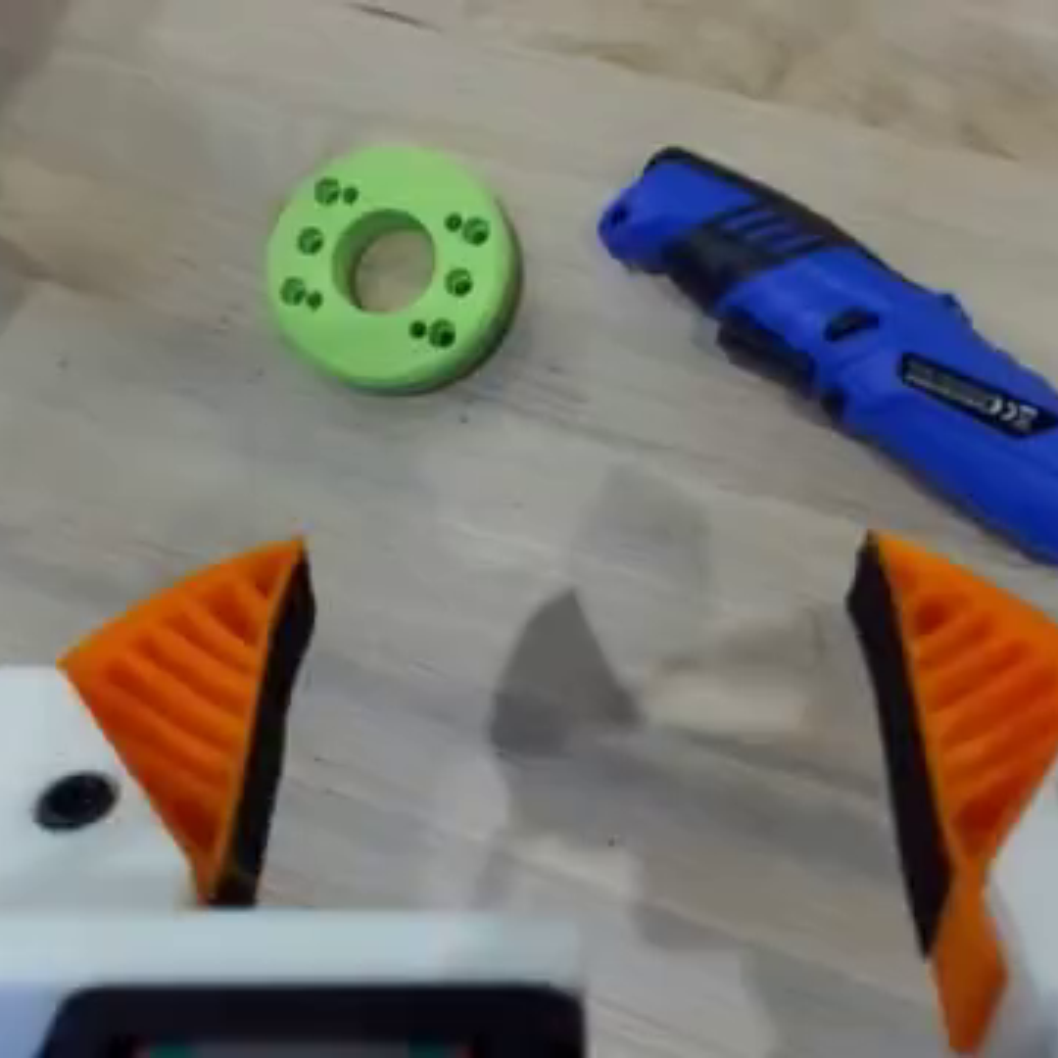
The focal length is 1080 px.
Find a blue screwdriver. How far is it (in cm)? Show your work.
Location: (886, 371)
Edge pixels: (877, 448), (968, 318)
Span in the image = sqrt((968 - 877)^2 + (448 - 318)^2) = 159 px
Physical span ≈ 4.9 cm
Distance = focal length * physical span / span in the image = 1080 * 4.9 / 159 = 33.3 cm
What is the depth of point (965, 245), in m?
0.373
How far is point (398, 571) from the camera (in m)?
0.389
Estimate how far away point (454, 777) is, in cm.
37.8
